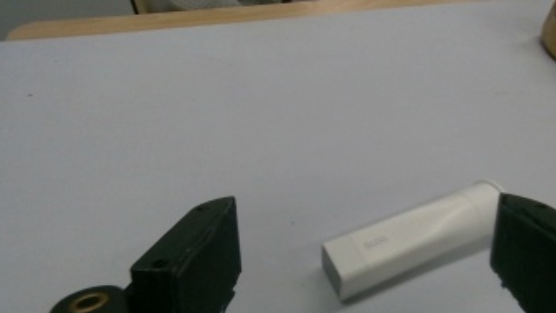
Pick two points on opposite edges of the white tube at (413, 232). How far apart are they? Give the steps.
Real size ≈ 2.4 cm
Edge pixels: (405, 212), (425, 262)
Size in pixels = √((425 - 405)² + (262 - 212)²) = 54 px
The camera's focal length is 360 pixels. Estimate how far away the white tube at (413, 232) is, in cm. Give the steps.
Depth = focal length × real size / size in pixels = 360 × 2.4 / 54 = 16.0 cm
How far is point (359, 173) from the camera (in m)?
0.204
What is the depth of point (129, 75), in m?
0.260
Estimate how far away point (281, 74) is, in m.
0.274
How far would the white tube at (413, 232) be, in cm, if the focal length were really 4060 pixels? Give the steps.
Depth = focal length × real size / size in pixels = 4060 × 2.4 / 54 = 180.4 cm
